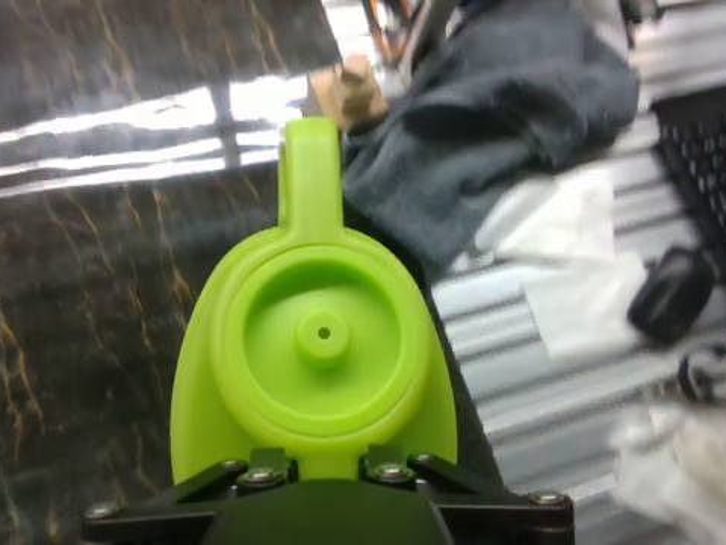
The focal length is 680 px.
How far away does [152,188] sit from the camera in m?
0.623

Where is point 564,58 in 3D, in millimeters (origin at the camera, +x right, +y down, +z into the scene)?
(201, -213, 689)

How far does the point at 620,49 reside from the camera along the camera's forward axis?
0.761 metres

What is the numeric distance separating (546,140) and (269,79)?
27.7 cm

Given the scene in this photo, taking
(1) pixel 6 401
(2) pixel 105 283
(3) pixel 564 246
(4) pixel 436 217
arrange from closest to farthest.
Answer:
(1) pixel 6 401
(2) pixel 105 283
(4) pixel 436 217
(3) pixel 564 246

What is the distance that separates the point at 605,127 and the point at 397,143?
226 mm

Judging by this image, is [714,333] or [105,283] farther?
[714,333]

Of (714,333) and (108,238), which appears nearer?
(108,238)

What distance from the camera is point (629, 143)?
73.7 cm

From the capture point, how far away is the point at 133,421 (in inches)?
22.17

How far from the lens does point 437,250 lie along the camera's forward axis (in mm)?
625

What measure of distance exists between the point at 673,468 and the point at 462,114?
372 millimetres

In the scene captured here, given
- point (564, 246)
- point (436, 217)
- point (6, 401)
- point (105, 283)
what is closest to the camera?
point (6, 401)

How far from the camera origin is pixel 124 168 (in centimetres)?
62.5

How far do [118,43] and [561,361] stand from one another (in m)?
0.525

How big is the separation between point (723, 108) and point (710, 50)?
8.8 cm

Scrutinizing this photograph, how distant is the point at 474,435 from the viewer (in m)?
0.614

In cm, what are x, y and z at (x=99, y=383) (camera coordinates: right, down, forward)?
(-22.1, 9.3, 56.6)

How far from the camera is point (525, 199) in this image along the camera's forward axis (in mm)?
683

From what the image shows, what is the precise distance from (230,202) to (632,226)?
1.329 ft

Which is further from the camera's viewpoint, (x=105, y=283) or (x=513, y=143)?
(x=513, y=143)

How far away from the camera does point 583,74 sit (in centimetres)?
66.7

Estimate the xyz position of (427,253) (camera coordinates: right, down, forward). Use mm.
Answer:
(58, -17, 618)
